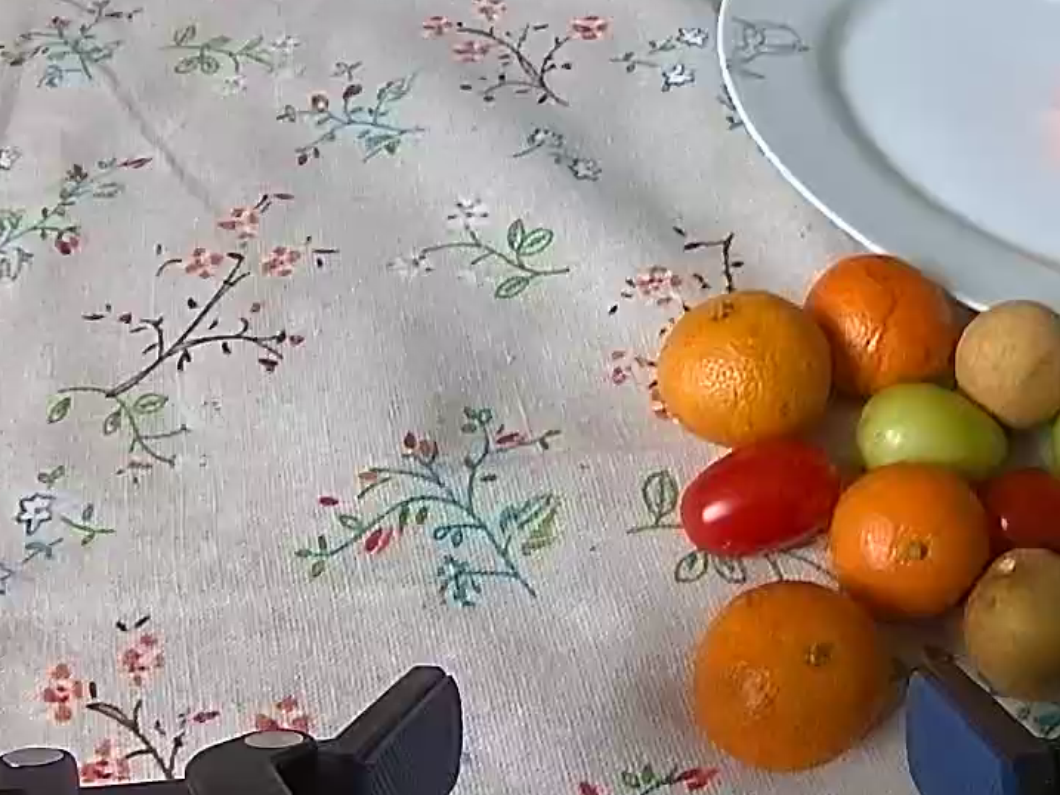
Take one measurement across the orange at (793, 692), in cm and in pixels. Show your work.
Physical size ~ 3.2 cm
Endpoints: (793, 581), (793, 769)
Size in pixels = 769 - 581 = 188 px
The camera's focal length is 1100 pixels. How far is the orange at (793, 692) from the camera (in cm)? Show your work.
Distance = focal length * physical size / size in pixels = 1100 * 3.2 / 188 = 18.7 cm
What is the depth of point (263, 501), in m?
0.21
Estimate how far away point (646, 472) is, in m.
0.22
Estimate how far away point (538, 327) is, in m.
0.24
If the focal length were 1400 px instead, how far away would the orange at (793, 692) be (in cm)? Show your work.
Distance = focal length * physical size / size in pixels = 1400 * 3.2 / 188 = 23.8 cm
